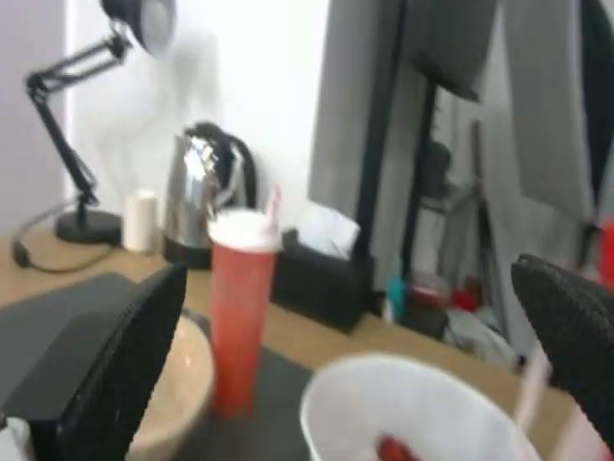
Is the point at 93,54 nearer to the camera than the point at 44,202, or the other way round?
The point at 93,54.
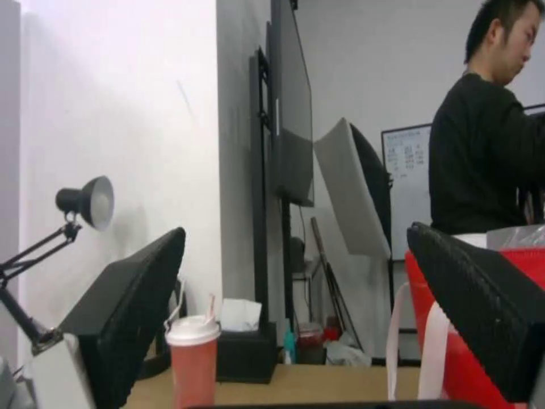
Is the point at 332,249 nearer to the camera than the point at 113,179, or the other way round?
The point at 113,179.
